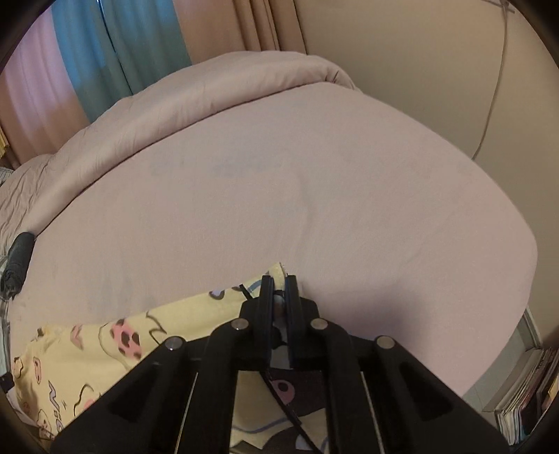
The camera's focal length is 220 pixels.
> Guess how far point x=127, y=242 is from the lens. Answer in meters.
0.262 m
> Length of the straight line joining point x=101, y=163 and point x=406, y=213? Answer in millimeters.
676 mm
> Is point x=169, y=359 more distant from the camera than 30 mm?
yes
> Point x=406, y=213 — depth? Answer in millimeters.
203 mm
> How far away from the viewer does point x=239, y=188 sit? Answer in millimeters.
276 mm
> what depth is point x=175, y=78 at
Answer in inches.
27.1 in
